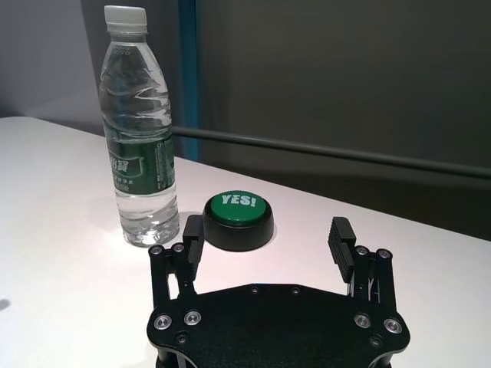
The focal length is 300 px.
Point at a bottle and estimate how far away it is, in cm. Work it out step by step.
Position in the image: (133, 93)
Endpoints: (104, 129), (170, 119)
Size in the image = √((170 − 104)² + (129 − 119)²) = 67 px
Real size ≈ 5.5 cm
Depth = focal length × real size / size in the image = 300 × 5.5 / 67 = 24.6 cm
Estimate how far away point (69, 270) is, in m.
0.299
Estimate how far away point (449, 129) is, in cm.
73.6
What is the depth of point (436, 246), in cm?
34.5
